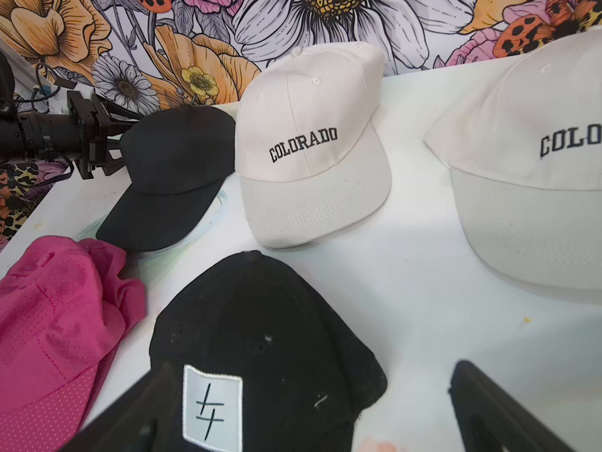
> To make the pink cap at (58, 314)'s bounding box enclose the black cap at (177, 147) as well, do you extend it on the left or right side?
A: right
B: left
A: right
> Judging by the camera image, is 'the gripper is not to the right of the pink cap at (58, 314)' true or false?
A: true
B: false
B: false
> For someone looking through this camera's viewfinder, is the black cap at (177, 147) on their left or right?
A: left
B: right
A: left
> If you scatter-plot the objects' pixel coordinates on matplotlib's default y-up axes without inverting them, which of the black cap at (177, 147) or the pink cap at (58, 314) is plotted higher?
A: the black cap
B: the pink cap
B: the pink cap
